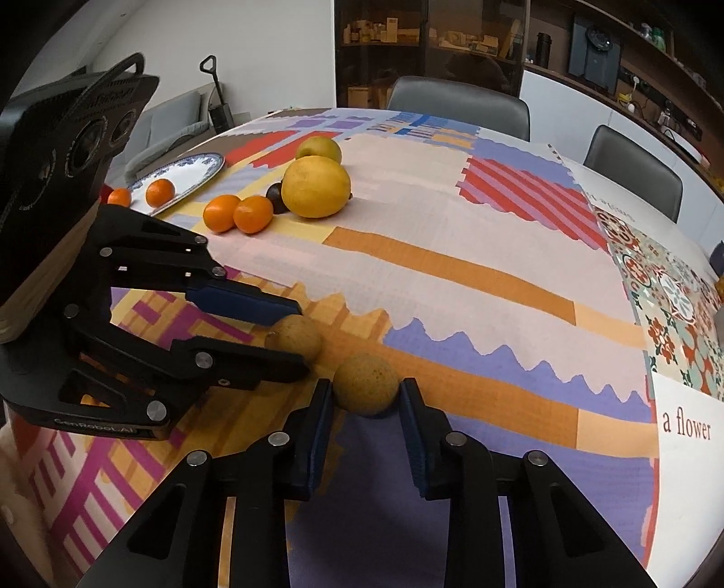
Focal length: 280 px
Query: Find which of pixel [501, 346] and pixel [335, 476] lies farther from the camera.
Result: pixel [501, 346]
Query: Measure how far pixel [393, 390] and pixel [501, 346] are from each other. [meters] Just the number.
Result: 0.073
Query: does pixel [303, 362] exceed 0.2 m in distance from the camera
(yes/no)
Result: No
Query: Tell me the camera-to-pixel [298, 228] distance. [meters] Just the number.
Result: 0.210
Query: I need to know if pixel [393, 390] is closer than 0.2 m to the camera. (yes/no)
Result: Yes
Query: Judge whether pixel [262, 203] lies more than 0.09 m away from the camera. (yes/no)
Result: Yes
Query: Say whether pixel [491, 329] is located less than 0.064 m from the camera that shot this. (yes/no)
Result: No
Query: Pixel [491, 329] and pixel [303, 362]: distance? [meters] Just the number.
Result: 0.105
